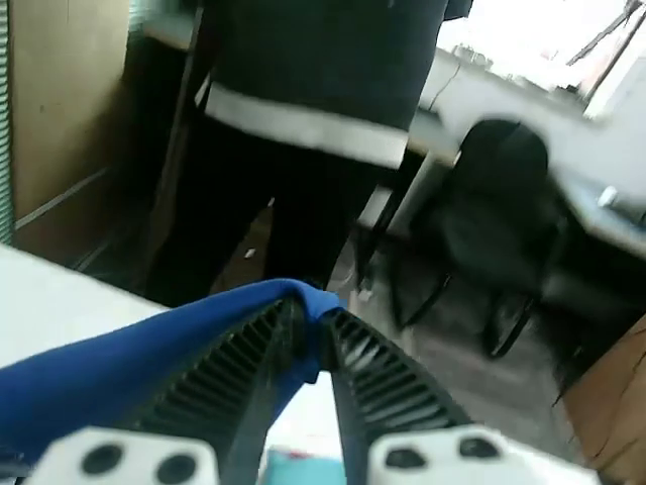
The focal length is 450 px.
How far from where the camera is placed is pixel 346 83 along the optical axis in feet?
2.556

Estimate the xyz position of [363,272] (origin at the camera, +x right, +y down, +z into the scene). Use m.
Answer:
(0.134, 0.127, 1.967)

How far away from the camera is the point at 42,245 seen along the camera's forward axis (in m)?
1.644

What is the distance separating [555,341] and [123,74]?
2.225 m

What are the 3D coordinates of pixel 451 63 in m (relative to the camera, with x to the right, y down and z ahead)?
(0.525, -0.794, 2.019)

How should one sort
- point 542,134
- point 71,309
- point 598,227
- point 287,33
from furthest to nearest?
point 542,134
point 598,227
point 287,33
point 71,309

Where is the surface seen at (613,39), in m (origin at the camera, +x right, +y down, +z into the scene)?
(1.194, -0.864, 1.937)

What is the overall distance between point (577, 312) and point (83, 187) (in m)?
2.115

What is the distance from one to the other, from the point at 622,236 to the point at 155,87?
6.695 ft

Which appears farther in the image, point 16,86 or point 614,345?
point 614,345

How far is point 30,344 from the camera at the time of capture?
452 mm

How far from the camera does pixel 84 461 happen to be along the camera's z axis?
0.228 feet

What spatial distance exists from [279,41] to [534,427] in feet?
5.134

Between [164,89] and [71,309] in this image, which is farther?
[164,89]

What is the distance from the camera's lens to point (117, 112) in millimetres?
1926

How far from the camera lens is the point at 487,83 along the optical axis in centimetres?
205.2

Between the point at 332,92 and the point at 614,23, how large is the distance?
1.758 meters

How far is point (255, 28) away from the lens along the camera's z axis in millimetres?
748

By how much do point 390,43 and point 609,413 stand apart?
59.75 inches

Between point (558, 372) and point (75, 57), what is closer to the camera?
point (75, 57)

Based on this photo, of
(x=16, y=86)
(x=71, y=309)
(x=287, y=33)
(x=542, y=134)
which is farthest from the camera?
(x=542, y=134)

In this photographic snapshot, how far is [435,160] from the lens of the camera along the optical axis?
76.18 inches

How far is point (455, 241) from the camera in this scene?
1.751m
